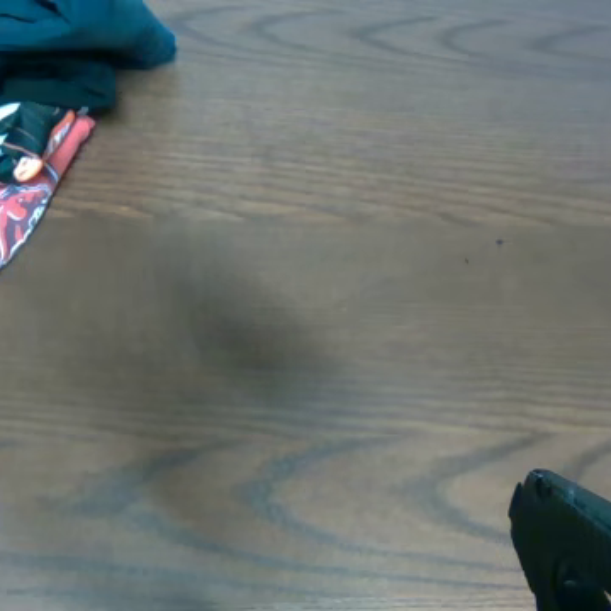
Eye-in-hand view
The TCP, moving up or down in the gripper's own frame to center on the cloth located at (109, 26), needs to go 3.2 inches up.
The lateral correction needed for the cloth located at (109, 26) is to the left.
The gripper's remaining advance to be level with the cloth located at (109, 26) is 14.7 inches.
